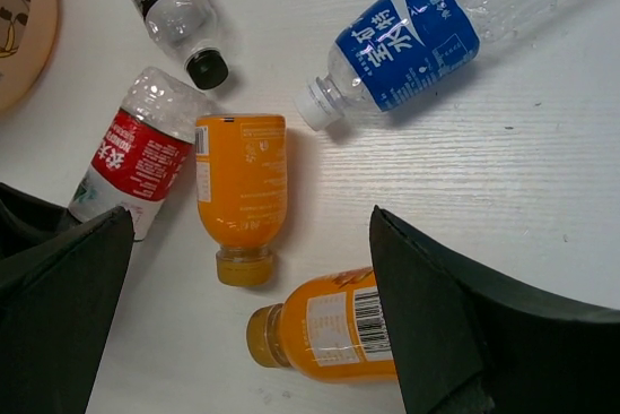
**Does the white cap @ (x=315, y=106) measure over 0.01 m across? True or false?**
true

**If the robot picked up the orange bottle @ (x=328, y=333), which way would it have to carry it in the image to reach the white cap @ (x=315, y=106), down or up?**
up

